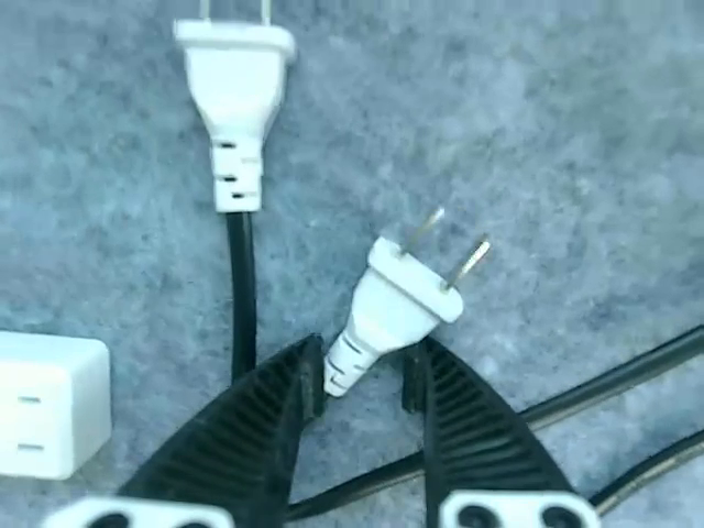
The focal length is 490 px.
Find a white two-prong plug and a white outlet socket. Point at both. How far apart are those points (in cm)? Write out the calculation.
White two-prong plug: pixel (402, 298), depth ≈ 11.7 cm
White outlet socket: pixel (50, 408), depth ≈ 12.1 cm
Offset across the image ≈ 9.0 cm
Depth offset = 12.1 - 11.7 = 0.4 cm
Total distance = sqrt(offset across the image^2 + depth offset^2) = sqrt(9.0^2 + 0.4^2) = 9.0 cm
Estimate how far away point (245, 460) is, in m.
0.087
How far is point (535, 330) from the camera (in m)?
0.130
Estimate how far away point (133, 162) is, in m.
0.128
